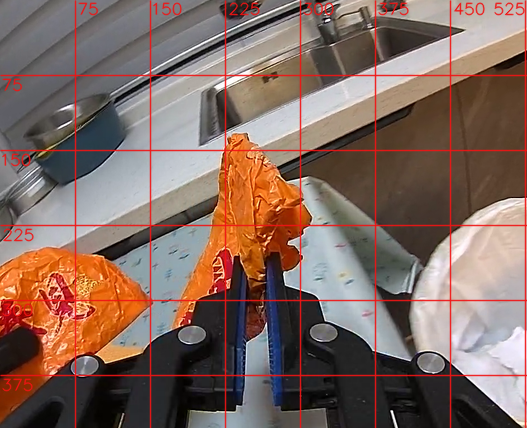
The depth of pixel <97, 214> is 56 cm.
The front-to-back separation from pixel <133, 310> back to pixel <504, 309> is 19 cm.
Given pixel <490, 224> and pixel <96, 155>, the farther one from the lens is pixel <96, 155>.
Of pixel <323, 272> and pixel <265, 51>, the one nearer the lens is pixel <323, 272>.
